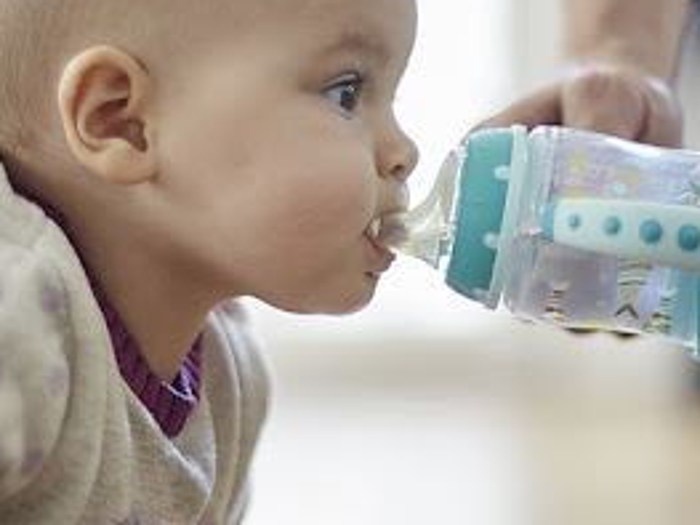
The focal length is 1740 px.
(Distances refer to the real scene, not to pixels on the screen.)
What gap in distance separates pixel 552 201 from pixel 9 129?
0.24m

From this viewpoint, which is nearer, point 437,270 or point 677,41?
point 437,270

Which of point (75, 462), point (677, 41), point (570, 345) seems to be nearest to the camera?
point (75, 462)

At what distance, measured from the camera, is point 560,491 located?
2.16 metres

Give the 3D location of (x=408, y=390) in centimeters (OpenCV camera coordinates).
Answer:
(11, 25, 333)

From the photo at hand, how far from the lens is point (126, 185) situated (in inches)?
29.1

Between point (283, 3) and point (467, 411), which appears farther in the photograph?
point (467, 411)

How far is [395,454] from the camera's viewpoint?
8.22 ft

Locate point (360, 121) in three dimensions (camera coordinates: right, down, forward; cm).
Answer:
(0, -6, 75)

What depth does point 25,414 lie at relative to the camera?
652mm

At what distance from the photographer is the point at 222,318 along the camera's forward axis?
882mm

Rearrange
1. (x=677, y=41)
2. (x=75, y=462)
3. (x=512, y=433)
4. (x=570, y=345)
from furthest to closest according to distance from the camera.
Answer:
1. (x=570, y=345)
2. (x=512, y=433)
3. (x=677, y=41)
4. (x=75, y=462)

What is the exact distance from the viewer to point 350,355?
339cm

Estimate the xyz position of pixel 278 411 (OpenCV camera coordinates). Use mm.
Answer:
(-124, 258, 3010)

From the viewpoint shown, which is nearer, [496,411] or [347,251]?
[347,251]

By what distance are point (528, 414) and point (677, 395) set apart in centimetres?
28

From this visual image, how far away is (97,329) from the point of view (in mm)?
680

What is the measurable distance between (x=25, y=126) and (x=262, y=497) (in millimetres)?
1428

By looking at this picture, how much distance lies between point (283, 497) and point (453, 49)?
59.2 inches

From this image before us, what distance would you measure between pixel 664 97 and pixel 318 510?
1.15 meters

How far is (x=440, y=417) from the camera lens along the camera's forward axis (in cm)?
295

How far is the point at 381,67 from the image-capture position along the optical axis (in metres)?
0.75

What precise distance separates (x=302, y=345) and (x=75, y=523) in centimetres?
267
